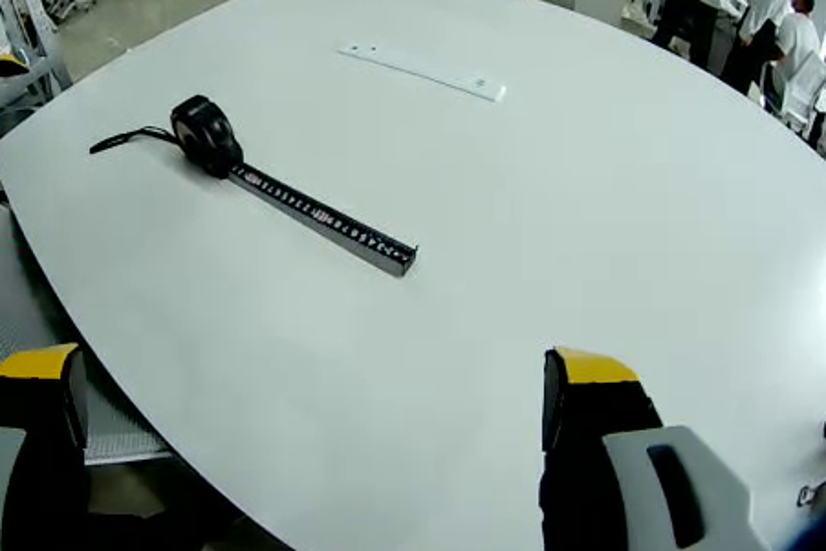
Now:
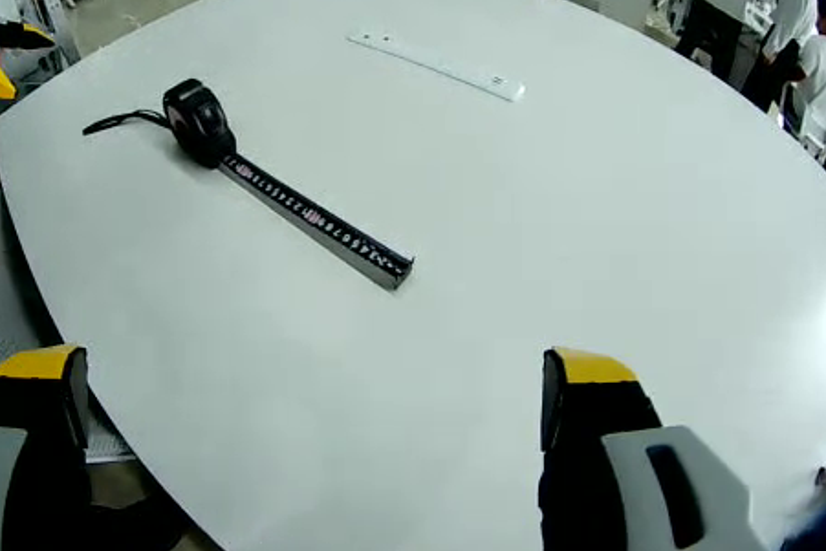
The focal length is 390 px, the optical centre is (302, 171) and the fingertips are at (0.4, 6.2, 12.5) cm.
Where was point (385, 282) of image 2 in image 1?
[392, 269]
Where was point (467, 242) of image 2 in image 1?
[464, 233]
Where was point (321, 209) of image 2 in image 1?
[329, 209]
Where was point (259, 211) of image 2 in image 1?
[268, 214]
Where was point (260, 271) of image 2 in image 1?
[276, 269]
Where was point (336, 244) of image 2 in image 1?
[345, 239]
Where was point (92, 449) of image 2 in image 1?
[106, 449]
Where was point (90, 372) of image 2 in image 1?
[117, 377]
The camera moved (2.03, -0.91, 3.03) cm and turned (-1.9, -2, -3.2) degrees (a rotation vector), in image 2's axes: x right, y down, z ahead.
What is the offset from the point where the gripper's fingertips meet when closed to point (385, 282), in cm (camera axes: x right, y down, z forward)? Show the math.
In image 1: (392, 269)
Lens distortion: small
Without the rotation = (392, 269) rotated by (1.9, 2, 3.2) degrees = (400, 261)
Shift in y = 261 − 282 = -21 px
Pixels from centre = 261 − 171 = 90 px
Depth = (focal length × move down − pixels from centre × move ahead) / shift = (390 × (-0.91) − 90 × 3.03) / (-21) = (-354.9 − 272.7) / (-21) = -627.6 / (-21) = 29.9 cm
Right of the camera ≈ 6.7 cm
Down from the camera ≈ 8.9 cm
From the fingertips = (right, down, depth) − fingertips = (6.7, 8.9, 29.9) − (0.4, 6.2, 12.5) = (6.3, 2.7, 17.4) cm
Between the fingers? no
